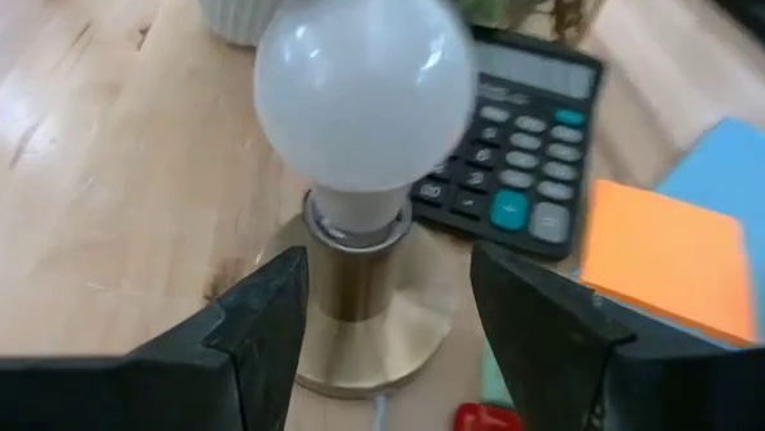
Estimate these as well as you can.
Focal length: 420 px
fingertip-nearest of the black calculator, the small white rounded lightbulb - the small white rounded lightbulb
